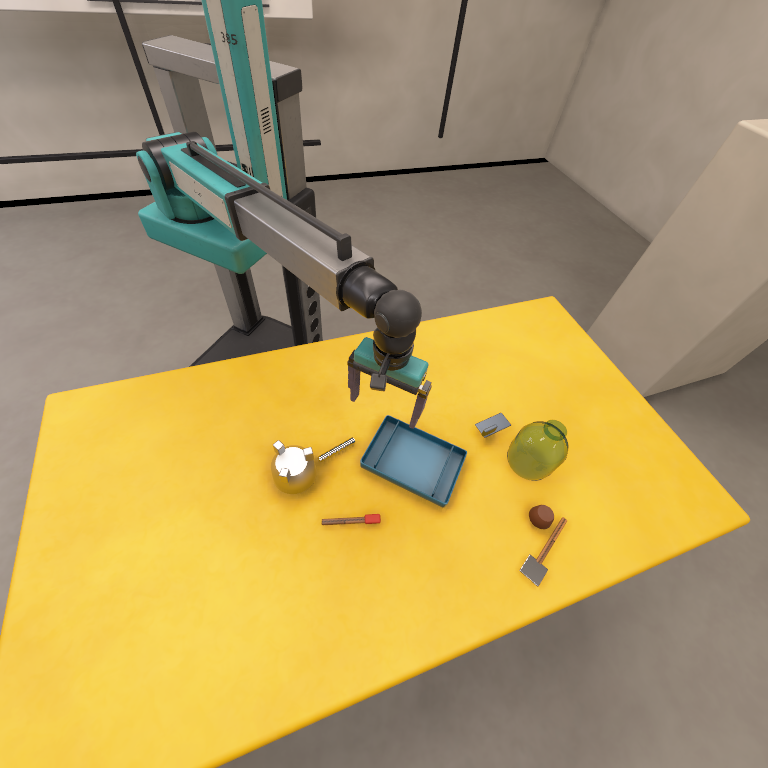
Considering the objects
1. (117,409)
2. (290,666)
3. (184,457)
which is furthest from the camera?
(117,409)

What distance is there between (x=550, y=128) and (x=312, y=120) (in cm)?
239.3

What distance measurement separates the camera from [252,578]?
745mm

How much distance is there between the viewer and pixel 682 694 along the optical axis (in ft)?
4.41

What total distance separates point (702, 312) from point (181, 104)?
2171mm

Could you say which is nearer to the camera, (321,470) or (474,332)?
(321,470)

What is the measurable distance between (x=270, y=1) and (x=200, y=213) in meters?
1.99

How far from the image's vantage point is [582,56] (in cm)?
334.4

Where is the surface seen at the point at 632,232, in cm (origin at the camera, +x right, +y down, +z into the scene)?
(212.1, -129.3, 323.4)

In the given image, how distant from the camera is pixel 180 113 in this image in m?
1.11

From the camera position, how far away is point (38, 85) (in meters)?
2.38

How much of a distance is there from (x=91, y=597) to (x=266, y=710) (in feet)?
1.26

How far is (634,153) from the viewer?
3119 mm

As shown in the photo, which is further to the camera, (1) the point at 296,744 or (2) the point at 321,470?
(1) the point at 296,744

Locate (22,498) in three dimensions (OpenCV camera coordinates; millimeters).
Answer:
(-1486, 471, 1557)

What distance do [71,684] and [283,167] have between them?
1232mm

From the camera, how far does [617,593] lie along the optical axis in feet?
5.00

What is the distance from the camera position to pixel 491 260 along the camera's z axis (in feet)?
9.26

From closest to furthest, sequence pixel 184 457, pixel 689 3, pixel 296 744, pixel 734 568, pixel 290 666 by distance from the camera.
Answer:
pixel 290 666
pixel 184 457
pixel 296 744
pixel 734 568
pixel 689 3

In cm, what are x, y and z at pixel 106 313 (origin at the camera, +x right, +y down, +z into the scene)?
(-161.1, -40.9, 220.0)

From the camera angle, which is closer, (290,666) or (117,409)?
(290,666)

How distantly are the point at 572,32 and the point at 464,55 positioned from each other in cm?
98.9

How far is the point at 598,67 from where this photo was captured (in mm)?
3244
